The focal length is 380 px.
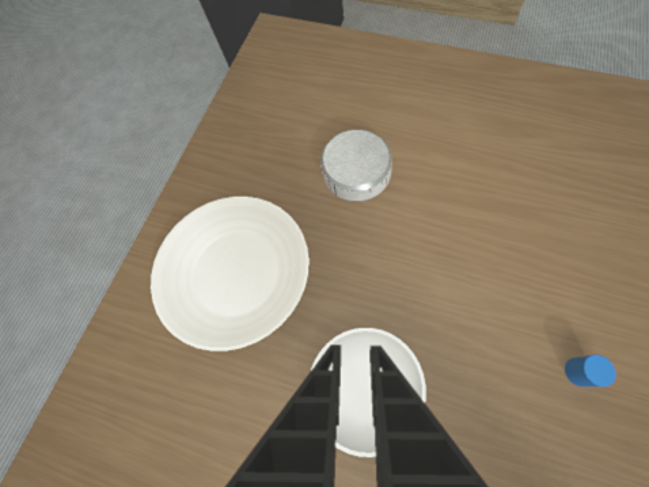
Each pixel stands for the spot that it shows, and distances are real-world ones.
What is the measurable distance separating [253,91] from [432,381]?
1.435 feet

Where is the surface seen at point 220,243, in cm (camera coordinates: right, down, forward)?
(-12.0, -0.1, 45.7)

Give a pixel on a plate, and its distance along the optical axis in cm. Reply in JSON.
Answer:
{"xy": [230, 273], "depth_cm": 44.3}

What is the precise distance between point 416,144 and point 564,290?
240mm

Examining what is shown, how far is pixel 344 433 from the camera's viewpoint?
363mm

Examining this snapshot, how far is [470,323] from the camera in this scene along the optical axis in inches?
15.59

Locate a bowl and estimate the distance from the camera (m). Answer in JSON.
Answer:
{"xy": [359, 384], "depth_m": 0.386}

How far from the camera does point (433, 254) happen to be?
1.397 feet

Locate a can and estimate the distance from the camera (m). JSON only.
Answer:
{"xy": [356, 164], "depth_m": 0.437}

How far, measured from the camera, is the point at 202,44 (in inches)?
68.93

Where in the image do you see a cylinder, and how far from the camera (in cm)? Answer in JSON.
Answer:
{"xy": [589, 371], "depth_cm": 33.2}

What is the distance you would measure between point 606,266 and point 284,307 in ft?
1.15

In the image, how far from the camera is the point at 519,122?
18.56 inches

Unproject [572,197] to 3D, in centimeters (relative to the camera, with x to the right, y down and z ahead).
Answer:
(29.1, -5.4, 42.9)

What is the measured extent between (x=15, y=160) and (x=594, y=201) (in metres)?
1.99

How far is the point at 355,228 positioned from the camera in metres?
0.45

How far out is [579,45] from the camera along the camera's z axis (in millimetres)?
1518

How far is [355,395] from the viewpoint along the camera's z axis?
15.09 inches
